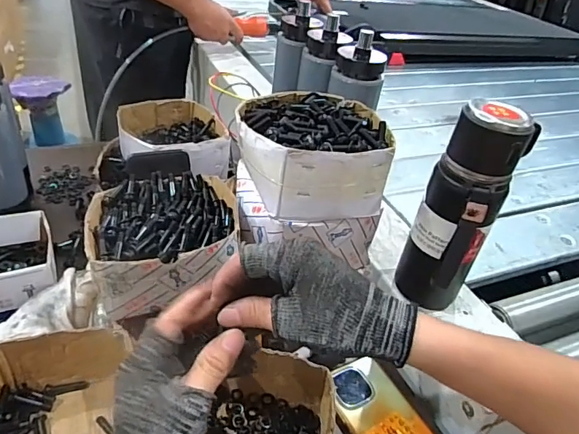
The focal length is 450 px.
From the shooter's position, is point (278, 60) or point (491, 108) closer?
point (491, 108)

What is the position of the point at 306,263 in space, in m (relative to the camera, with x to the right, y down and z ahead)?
(0.012, 0.032, 0.309)

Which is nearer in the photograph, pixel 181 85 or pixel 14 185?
pixel 14 185

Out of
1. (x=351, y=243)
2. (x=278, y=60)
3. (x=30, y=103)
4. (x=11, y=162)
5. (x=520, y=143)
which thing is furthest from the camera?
(x=30, y=103)

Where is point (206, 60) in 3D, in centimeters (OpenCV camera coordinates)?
(-21.6, -40.6, 117.0)

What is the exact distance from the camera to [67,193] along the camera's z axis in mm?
749

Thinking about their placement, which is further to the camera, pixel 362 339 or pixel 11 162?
pixel 11 162

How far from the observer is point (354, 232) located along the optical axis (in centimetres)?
49.4

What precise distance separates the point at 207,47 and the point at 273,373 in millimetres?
1005

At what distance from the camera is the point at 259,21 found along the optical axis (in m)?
1.17

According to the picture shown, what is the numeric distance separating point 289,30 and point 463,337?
0.58m

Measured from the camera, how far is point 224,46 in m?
1.25

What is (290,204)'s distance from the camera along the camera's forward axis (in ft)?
1.48

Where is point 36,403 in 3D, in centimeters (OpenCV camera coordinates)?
(-25.4, 18.7, 45.3)

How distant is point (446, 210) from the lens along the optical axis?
1.529ft

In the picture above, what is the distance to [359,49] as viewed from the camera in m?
0.62

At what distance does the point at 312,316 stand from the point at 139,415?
0.429 feet

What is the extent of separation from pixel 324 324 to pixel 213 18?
3.304 feet

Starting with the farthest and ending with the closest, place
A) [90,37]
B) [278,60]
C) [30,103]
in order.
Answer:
[30,103]
[90,37]
[278,60]

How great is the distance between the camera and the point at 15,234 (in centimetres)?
59.8

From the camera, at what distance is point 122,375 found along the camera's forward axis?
1.029 feet

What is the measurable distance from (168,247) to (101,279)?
0.07 m

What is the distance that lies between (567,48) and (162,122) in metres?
1.51
